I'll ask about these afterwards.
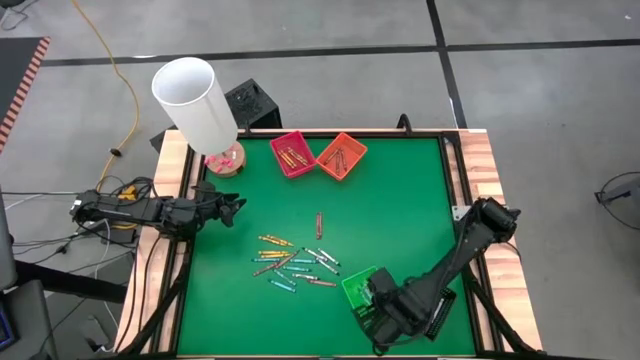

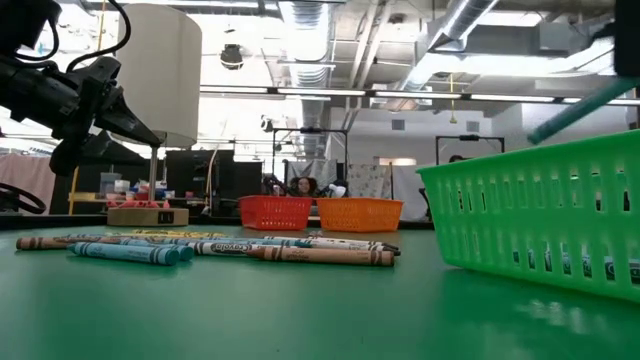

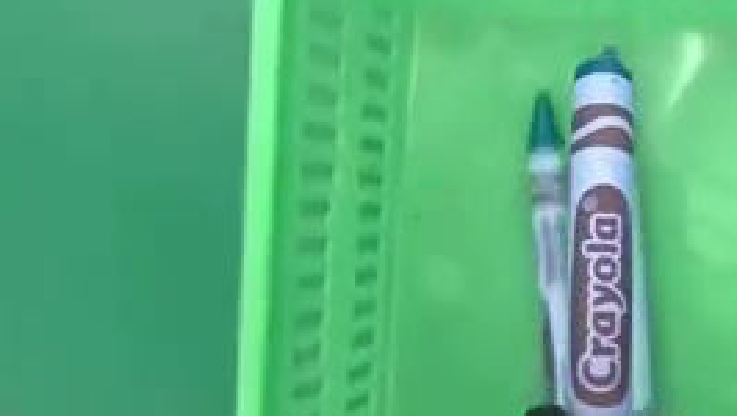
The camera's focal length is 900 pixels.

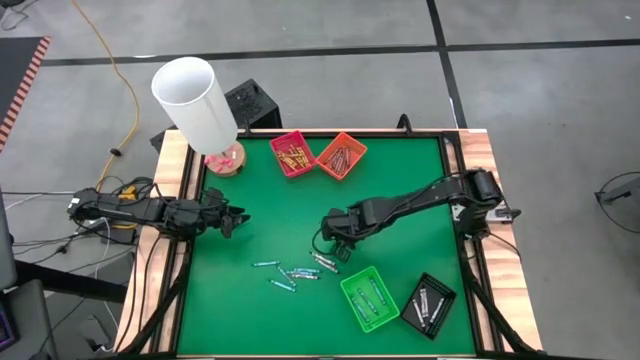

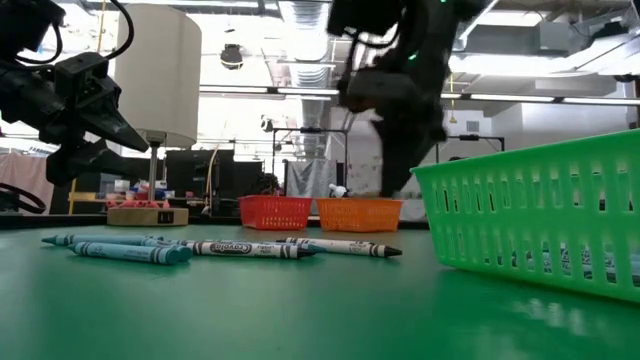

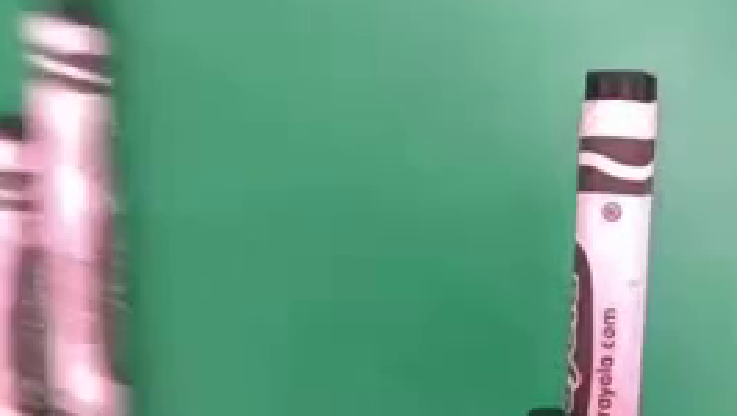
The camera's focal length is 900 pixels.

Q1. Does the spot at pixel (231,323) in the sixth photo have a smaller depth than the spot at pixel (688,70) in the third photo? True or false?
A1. True.

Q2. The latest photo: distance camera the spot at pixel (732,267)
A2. 13.7 centimeters.

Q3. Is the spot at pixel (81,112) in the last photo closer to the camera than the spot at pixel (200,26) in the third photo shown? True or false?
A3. True.

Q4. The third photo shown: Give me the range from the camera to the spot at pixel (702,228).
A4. 18.4 centimeters.

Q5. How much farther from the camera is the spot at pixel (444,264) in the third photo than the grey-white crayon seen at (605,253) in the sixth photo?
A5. 11.0 centimeters.

